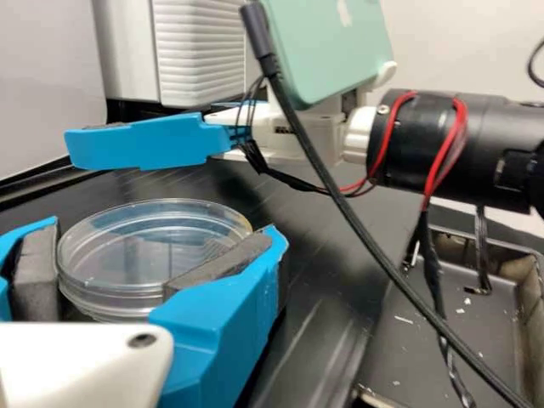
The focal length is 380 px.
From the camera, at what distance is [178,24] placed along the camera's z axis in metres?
0.397

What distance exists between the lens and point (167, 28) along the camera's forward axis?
0.400 meters

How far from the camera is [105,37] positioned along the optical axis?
42.2 cm

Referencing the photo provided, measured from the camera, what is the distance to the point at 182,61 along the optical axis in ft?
1.361
